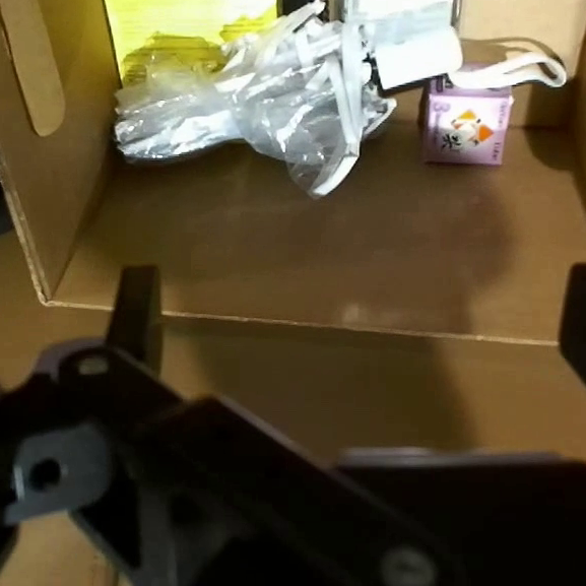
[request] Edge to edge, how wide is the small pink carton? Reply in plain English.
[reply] Roughly 6.4 centimeters.
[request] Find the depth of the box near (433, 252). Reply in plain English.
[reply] Estimated at 54.4 centimeters.
